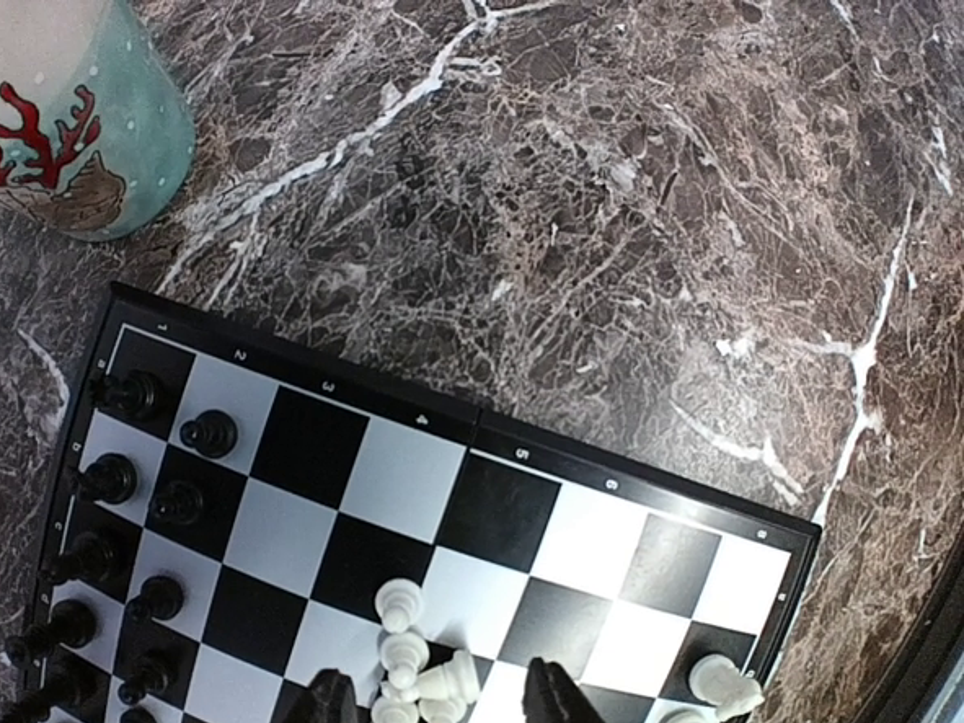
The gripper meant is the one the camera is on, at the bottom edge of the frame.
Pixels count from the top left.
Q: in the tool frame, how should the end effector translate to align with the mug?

left: 0.103 m / up: 0.108 m

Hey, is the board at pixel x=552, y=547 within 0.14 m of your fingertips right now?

yes

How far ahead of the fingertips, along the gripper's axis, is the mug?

0.073 m

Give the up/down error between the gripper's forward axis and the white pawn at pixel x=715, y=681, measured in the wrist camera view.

down: 0.067 m

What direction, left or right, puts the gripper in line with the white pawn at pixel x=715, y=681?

right

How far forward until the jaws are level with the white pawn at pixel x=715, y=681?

0.042 m

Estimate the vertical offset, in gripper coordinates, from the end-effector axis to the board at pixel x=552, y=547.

down: 0.029 m

